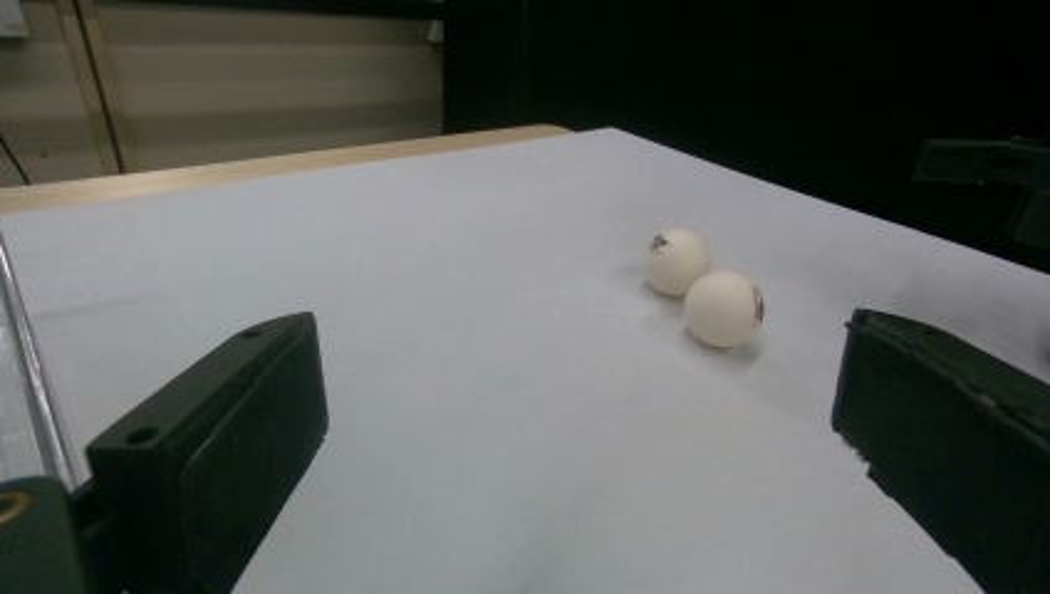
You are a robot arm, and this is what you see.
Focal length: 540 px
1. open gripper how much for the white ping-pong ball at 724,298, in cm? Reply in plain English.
The estimated width of the white ping-pong ball at 724,298 is 3.7 cm.
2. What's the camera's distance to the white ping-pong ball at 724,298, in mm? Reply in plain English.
The camera sees the white ping-pong ball at 724,298 at a depth of 267 mm.
